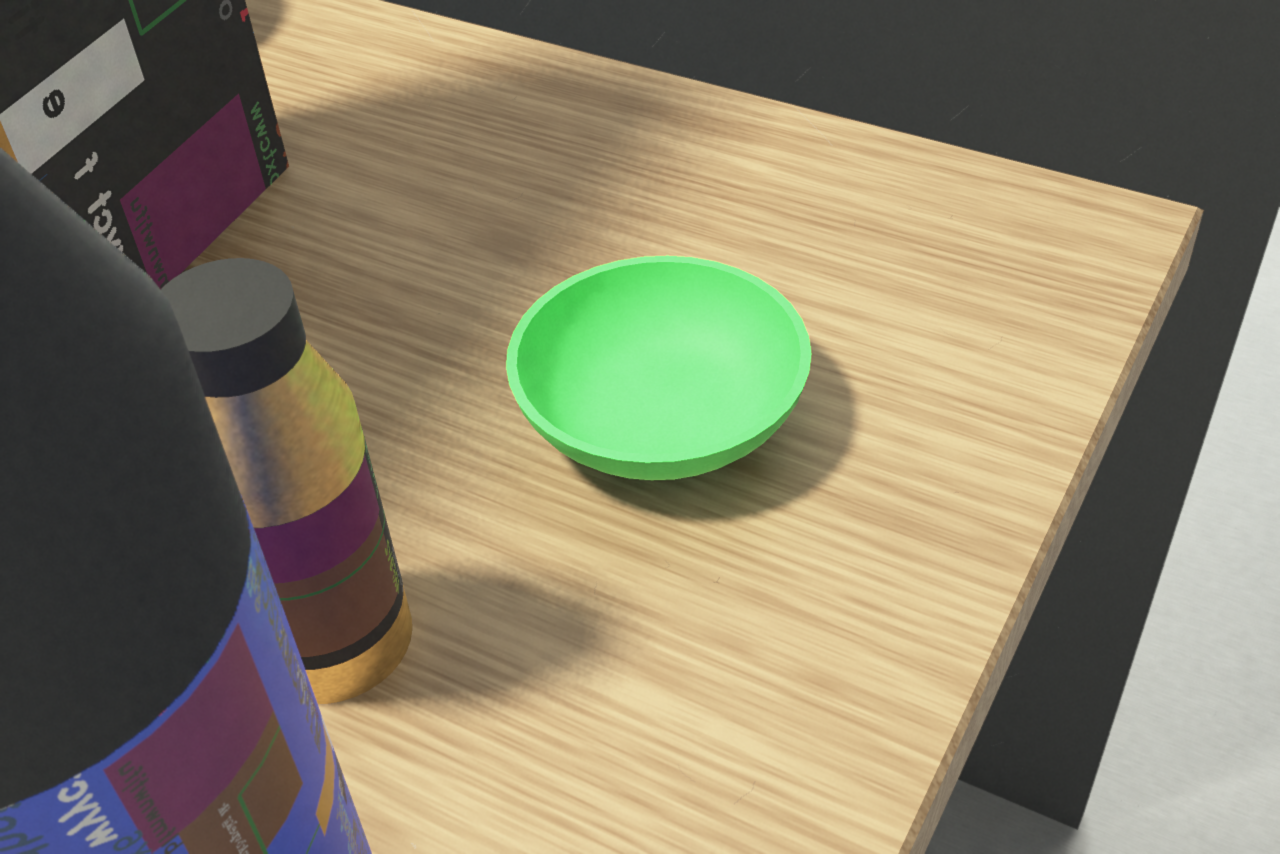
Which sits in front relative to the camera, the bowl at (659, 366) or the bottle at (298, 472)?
The bottle.
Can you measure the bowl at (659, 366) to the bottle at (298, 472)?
About 15.7 cm.
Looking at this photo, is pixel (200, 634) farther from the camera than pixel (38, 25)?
No.
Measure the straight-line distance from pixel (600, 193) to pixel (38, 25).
About 19.2 cm.
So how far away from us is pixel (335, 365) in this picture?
About 46.3 cm.
